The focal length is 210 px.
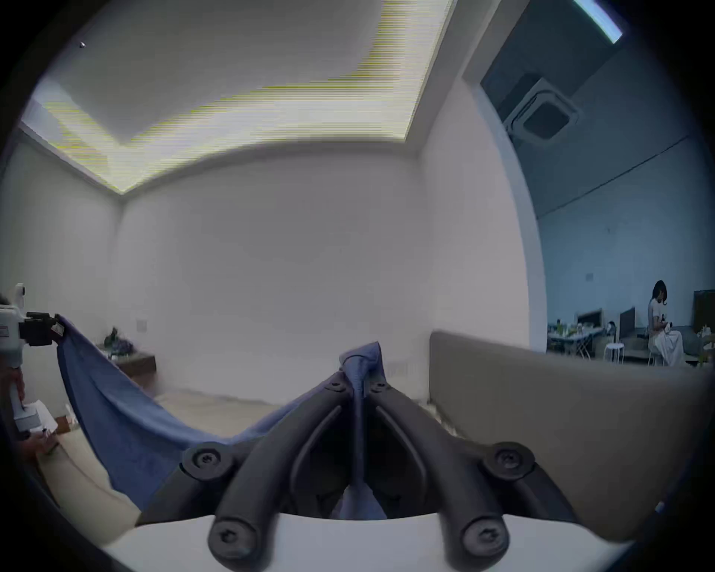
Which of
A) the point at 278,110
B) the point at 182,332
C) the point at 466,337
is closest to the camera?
the point at 466,337

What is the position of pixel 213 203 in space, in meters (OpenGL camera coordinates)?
(-1.156, 0.673, -1.366)

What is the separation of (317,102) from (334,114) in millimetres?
162

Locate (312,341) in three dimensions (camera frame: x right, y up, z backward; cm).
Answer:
(-29.2, -35.6, -132.6)

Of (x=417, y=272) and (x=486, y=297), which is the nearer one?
(x=486, y=297)

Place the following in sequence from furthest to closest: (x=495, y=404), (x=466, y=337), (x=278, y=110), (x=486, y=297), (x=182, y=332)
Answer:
(x=182, y=332) → (x=278, y=110) → (x=466, y=337) → (x=486, y=297) → (x=495, y=404)

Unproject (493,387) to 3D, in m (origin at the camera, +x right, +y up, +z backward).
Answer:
(0.509, -0.374, -0.625)

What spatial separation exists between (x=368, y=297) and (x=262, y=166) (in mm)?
1327

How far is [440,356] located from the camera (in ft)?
3.766

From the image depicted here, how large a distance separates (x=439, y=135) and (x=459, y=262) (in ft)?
2.791

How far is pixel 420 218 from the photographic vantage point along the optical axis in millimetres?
1443

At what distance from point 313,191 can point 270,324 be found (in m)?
0.981

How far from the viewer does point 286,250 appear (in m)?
1.369

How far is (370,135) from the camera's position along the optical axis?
52.73 inches

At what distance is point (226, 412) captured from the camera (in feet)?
3.347

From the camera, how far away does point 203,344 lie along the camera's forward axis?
1.269 m

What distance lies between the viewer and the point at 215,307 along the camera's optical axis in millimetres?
1303

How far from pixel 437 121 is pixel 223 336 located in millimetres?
2088

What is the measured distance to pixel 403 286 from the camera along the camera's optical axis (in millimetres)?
1391

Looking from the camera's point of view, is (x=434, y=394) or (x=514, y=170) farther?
(x=434, y=394)

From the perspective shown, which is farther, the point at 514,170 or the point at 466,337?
the point at 466,337

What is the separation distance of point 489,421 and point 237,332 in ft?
5.014

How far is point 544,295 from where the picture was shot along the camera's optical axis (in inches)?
22.12
